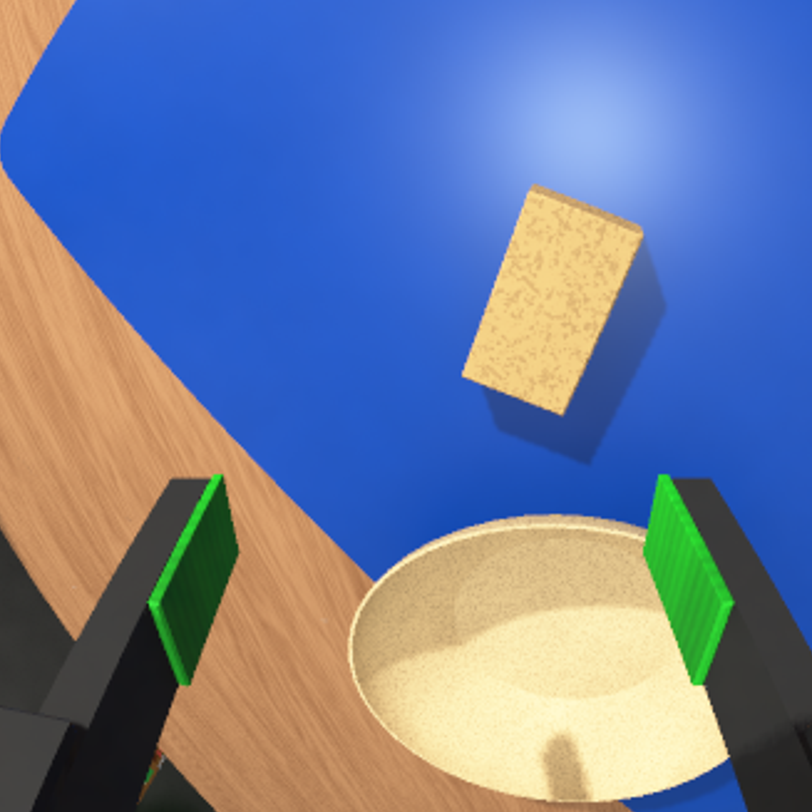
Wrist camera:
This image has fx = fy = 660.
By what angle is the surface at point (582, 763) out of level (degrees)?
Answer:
50
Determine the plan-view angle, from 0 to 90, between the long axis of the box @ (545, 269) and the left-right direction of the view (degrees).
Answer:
74
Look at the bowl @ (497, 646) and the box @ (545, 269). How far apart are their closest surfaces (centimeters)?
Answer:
3.2
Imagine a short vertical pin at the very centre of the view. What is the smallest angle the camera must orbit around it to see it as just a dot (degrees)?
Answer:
32
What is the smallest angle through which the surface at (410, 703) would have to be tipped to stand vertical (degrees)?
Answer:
38
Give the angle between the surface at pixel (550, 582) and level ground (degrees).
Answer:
0
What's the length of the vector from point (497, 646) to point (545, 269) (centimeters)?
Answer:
17.5
